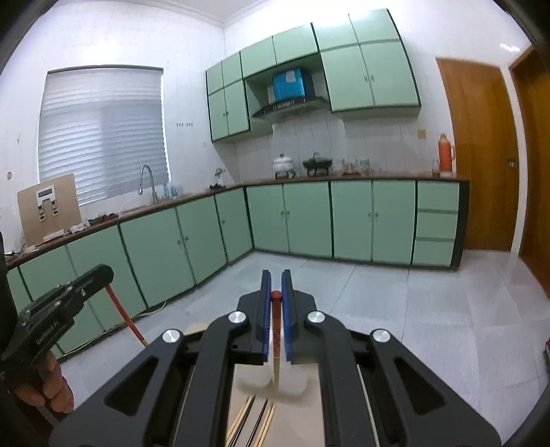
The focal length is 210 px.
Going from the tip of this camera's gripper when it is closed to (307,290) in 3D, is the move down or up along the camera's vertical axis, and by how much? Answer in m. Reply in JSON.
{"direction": "down", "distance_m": 0.451}

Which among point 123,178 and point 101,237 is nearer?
point 101,237

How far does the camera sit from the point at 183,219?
5.150 ft

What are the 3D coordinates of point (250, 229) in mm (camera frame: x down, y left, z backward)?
(47, 286, -2316)

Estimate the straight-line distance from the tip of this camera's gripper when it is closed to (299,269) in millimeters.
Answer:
1787

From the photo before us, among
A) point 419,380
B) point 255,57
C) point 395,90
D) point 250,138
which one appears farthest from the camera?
point 250,138

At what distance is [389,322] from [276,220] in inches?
55.50

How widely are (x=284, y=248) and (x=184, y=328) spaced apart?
4.178ft

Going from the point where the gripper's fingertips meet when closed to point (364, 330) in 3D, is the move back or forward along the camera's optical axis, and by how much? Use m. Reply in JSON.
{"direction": "forward", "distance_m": 0.897}

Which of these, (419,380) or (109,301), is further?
(109,301)

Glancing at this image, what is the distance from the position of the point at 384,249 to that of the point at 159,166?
2.267 meters

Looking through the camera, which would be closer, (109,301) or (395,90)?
(109,301)

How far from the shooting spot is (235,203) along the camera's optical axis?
2.107 meters

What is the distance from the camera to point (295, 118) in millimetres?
2193

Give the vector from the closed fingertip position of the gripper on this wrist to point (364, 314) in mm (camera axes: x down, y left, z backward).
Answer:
(515, -548, -1026)

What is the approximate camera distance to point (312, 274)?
175.2cm

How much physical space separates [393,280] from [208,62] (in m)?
3.295

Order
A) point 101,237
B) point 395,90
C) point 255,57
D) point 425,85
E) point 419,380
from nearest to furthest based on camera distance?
point 419,380, point 101,237, point 395,90, point 425,85, point 255,57

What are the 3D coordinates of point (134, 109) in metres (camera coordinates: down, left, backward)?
(-1.167, 1.430, -1.524)

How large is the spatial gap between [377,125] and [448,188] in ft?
3.197

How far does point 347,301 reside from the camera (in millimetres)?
1319

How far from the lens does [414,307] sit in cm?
107.2

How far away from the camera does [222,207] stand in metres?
1.958

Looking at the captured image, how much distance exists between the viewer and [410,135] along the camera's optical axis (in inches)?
62.80

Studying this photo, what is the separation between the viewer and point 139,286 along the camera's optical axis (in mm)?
1271

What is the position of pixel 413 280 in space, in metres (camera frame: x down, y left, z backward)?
(0.428, -1.068, -1.358)

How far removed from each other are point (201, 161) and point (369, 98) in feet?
6.243
